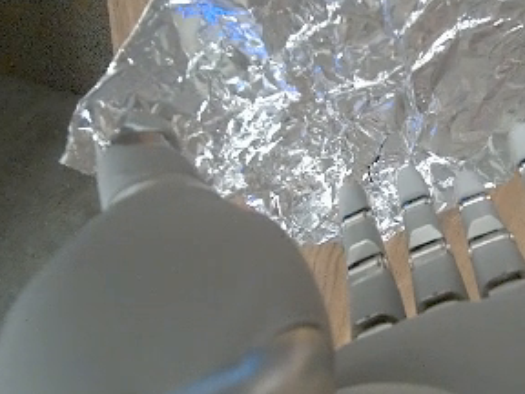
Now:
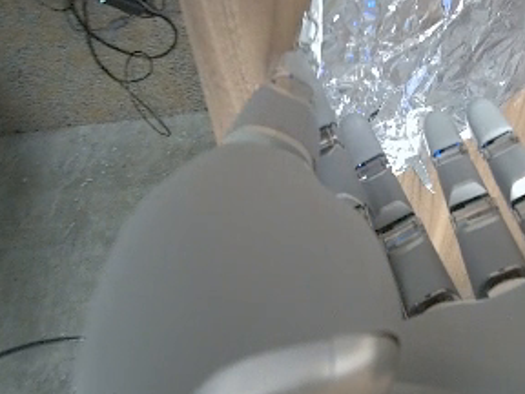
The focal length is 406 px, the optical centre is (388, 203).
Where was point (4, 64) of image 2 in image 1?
[87, 33]
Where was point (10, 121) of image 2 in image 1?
[72, 79]
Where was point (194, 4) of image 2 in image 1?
out of view
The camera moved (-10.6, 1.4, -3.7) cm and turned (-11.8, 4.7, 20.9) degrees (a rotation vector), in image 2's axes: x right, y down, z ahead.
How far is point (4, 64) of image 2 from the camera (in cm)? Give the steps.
Match in image 1: (87, 33)
Lens distortion: small, but non-square pixels can throw off triangulation
Estimated depth ~ 99.9 cm
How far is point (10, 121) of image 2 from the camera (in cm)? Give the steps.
Match in image 1: (72, 79)
Lens distortion: small, but non-square pixels can throw off triangulation
Estimated depth ~ 109.0 cm
